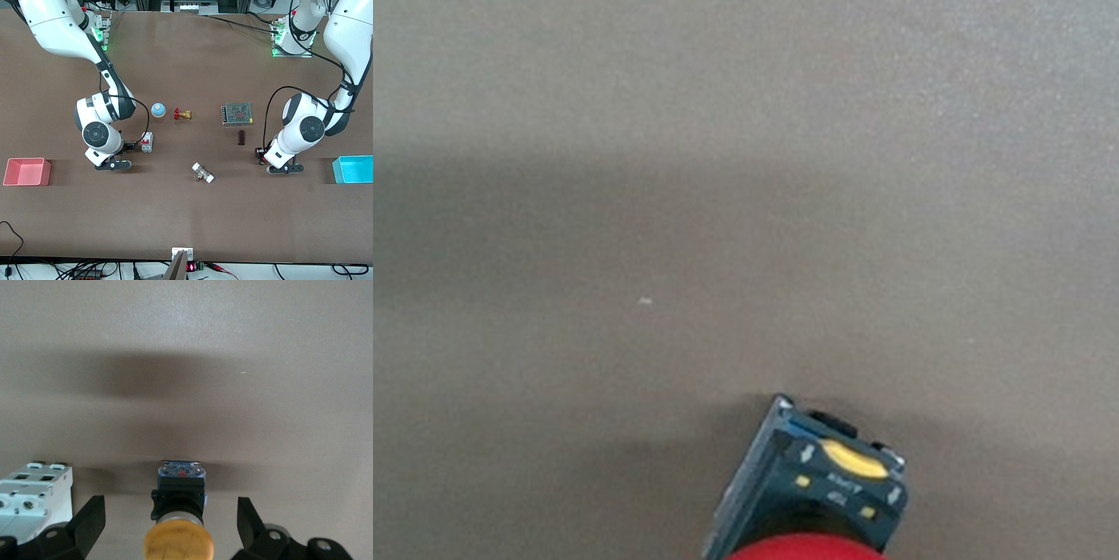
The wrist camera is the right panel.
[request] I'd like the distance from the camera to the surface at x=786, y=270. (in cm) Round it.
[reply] 20
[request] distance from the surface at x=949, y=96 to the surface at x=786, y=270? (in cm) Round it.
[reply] 5
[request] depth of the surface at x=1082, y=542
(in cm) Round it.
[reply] 21
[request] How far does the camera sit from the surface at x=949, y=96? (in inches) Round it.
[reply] 8
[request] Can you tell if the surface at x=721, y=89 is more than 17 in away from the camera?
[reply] No.
